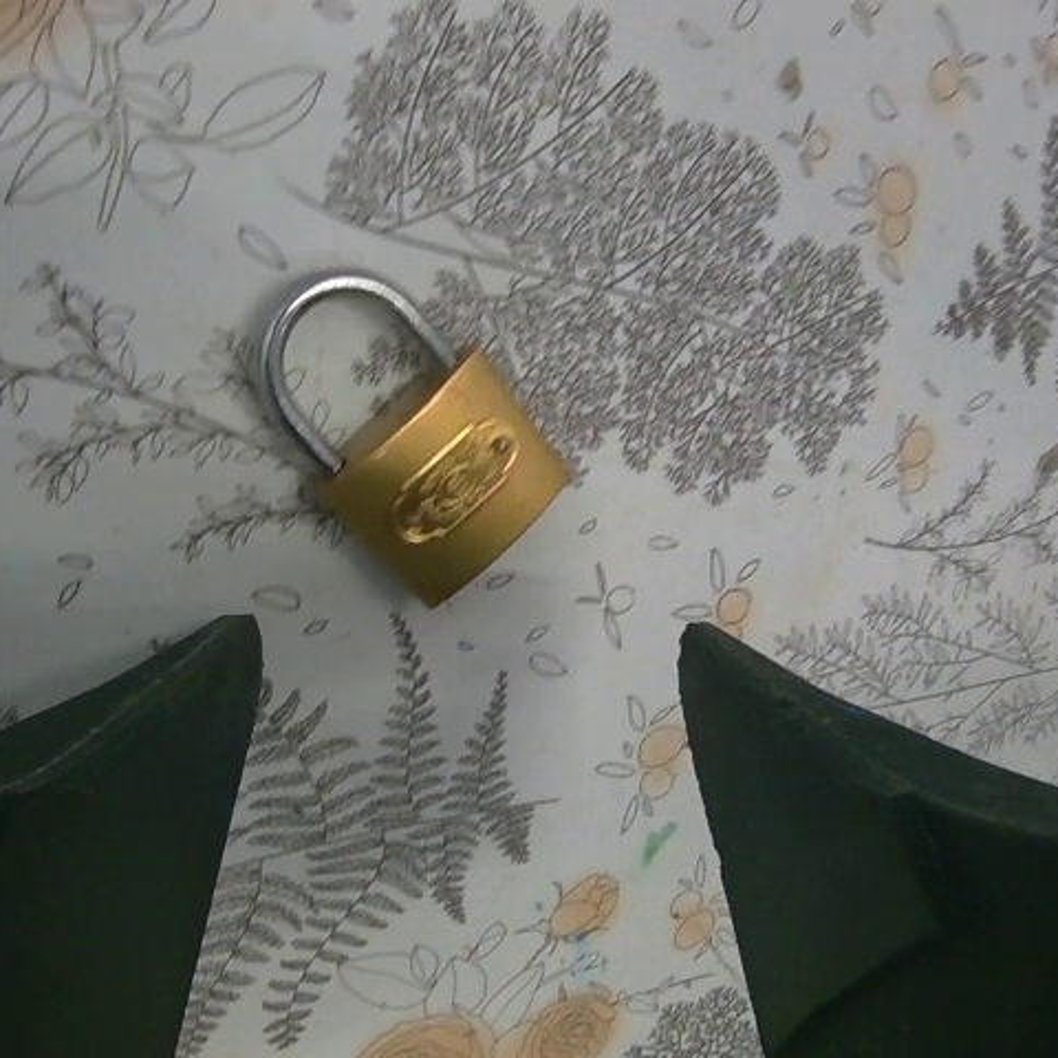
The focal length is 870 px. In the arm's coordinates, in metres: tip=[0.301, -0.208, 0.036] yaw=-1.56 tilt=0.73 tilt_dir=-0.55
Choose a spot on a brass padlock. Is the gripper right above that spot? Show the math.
Brass padlock: at (444, 472)
Going straight down, the gripper lands at: (423, 605)
Gap right in the image ~ -0.001 m
Gap up in the image ~ 0.028 m
Image right, in the arm's axes = (cos(yaw), sin(yaw)) = (cos(-1.56), sin(-1.56)) = (0.011, -1.000)
Image up, in the arm's axes = (-sin(yaw), cos(yaw)) = (1.000, 0.011)
Move = gap right * image right + gap up * image up = -0.001 * (0.011, -1.000) + 0.028 * (1.000, 0.011) = (0.028, 0.001) m
New position = tip + move = (0.301, -0.208) + (0.028, 0.001) = (0.329, -0.207) m
Distance to move = sqrt(0.028**2 + 0.001**2) = 0.028 m
Lined up (within 0.02 m)? 0.028 >= 0.02, so no
